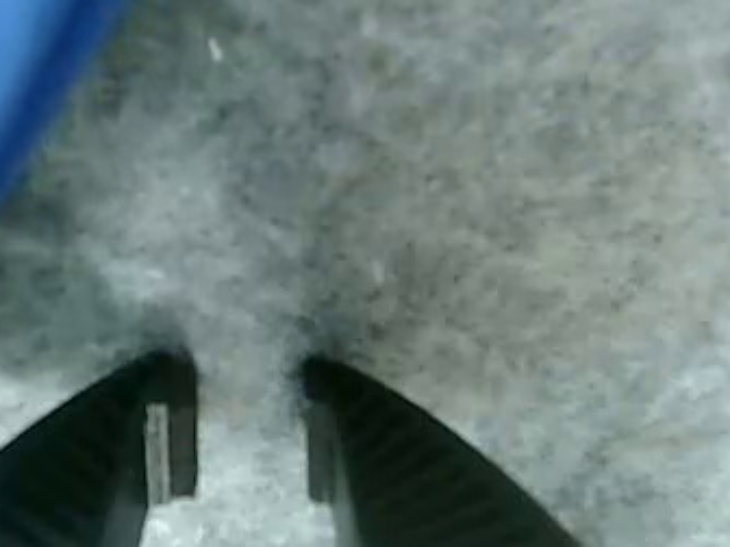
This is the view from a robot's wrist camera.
The depth of the spot at column 268, row 159 is 124mm.
Comparing the spot at column 555, row 402 with the spot at column 470, row 46, the nearer to the camera is the spot at column 470, row 46.
The z-distance from the camera to the spot at column 715, row 224 is 138mm.
